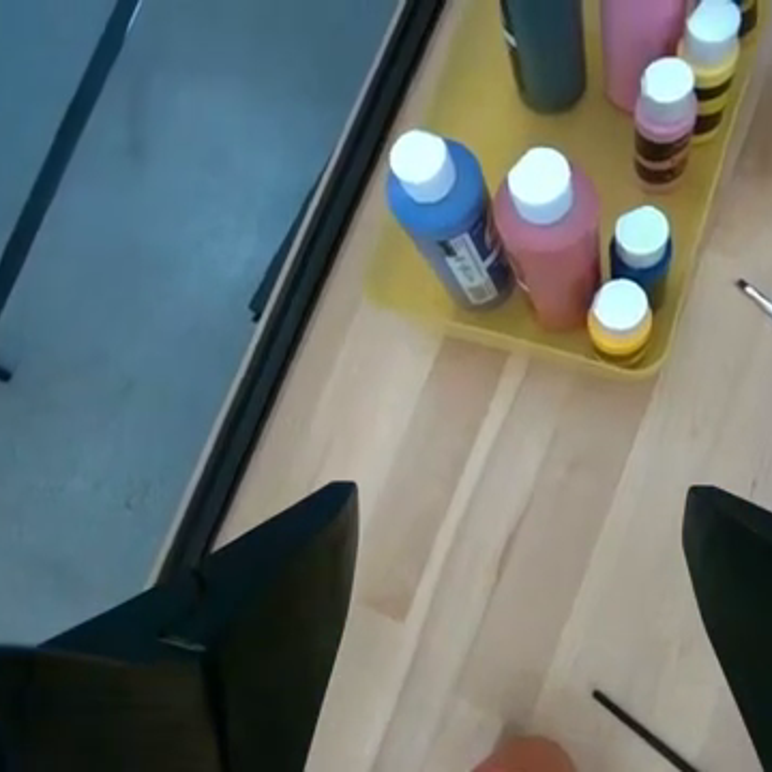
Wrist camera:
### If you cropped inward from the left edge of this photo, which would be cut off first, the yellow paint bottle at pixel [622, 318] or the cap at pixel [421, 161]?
The cap

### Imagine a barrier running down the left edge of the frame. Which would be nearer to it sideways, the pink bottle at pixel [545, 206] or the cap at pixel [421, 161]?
The cap

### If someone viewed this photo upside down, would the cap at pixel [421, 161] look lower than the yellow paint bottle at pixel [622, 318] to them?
Yes

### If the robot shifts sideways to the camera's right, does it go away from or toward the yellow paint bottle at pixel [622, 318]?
Toward

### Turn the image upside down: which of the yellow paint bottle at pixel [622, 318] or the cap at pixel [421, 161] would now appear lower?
The cap

